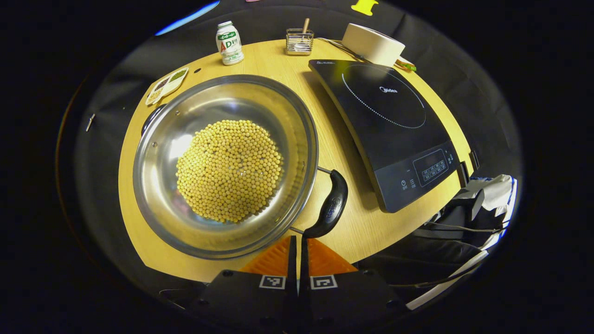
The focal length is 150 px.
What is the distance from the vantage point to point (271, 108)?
0.205 m

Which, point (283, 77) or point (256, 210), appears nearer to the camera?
point (256, 210)

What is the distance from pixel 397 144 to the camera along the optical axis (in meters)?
0.188

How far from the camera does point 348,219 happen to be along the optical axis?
21.0 centimetres

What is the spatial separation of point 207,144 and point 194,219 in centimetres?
13.5

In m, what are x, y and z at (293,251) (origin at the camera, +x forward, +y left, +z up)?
(0.101, 0.003, -0.073)

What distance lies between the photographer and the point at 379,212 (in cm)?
21.4

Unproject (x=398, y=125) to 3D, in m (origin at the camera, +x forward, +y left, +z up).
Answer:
(0.197, -0.171, 0.084)

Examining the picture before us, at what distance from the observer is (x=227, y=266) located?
0.171m

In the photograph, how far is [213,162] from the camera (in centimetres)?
20.2

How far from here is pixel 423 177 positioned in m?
0.176

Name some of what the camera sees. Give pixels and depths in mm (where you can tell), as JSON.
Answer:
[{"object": "wide steel pot", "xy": [227, 167], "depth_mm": 203}, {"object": "small bottle", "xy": [229, 42]}, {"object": "white toaster", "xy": [373, 43]}, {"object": "round wooden table", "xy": [279, 60], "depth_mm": 310}, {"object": "seasoning tray", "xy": [167, 85]}, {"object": "black induction cooktop", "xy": [390, 125], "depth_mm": 197}]

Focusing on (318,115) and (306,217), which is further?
(318,115)

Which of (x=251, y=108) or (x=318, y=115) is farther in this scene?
(x=318, y=115)

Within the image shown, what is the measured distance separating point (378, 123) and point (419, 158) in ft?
0.320

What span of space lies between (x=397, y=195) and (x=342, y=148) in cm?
12.4

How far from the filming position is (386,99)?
212mm

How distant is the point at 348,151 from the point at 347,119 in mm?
64
